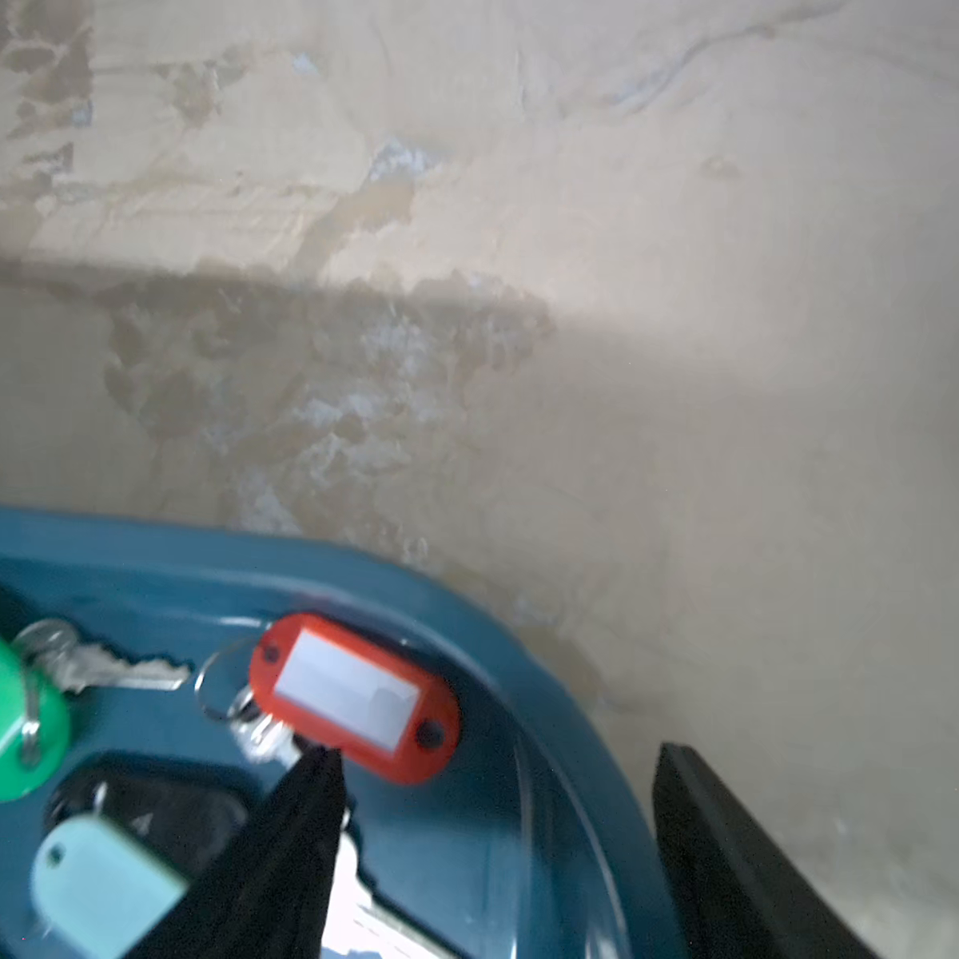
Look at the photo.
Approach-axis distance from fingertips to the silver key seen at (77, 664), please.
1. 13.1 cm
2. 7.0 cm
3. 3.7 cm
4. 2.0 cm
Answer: 3
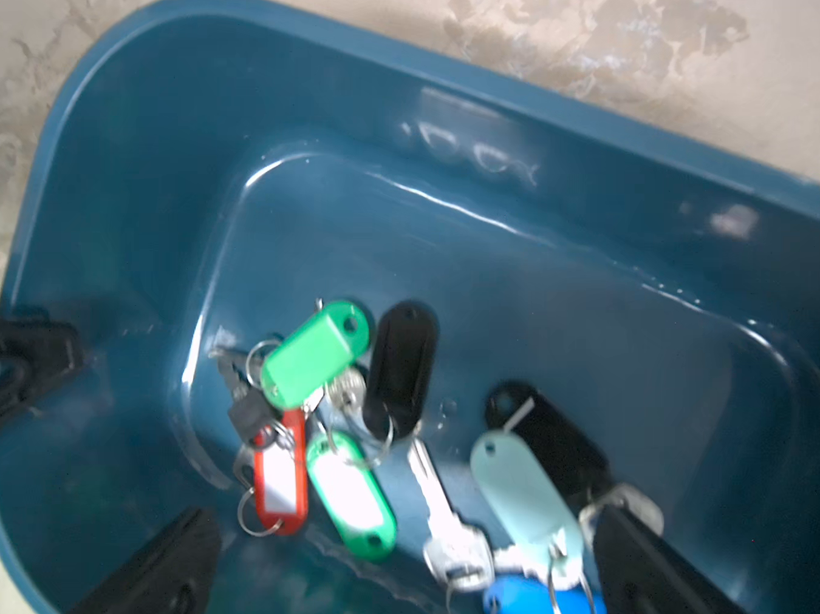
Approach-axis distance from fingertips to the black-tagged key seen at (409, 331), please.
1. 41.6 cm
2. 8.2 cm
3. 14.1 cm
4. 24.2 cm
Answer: 2
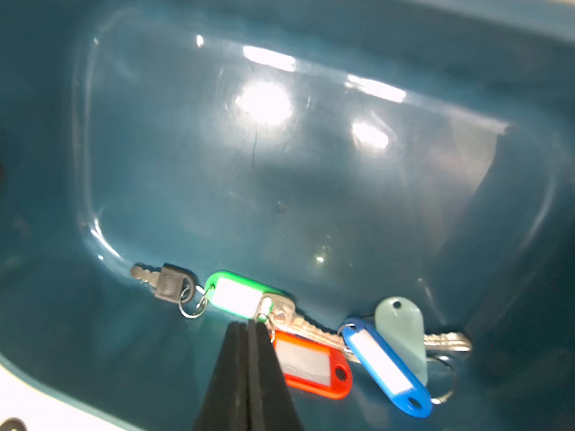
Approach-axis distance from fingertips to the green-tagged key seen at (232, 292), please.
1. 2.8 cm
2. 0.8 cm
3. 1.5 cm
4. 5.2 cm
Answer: 4
